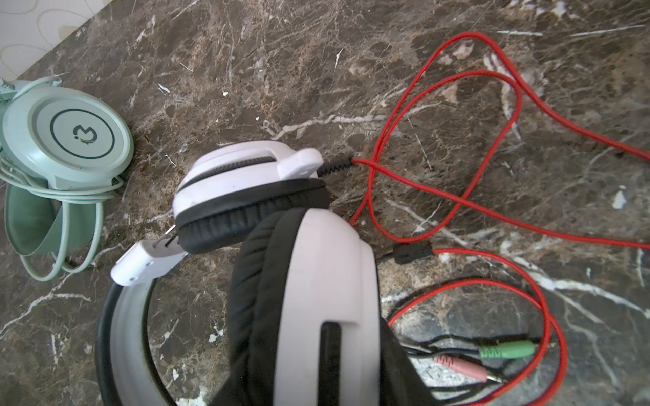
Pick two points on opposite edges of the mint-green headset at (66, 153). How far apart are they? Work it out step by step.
Physical size ≈ 22.9 cm
Opposite edges: (66, 88), (66, 271)
Size in the image = 271 - 88 = 183 px
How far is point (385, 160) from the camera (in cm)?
20.1
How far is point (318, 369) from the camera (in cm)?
6.0
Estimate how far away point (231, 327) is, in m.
0.066
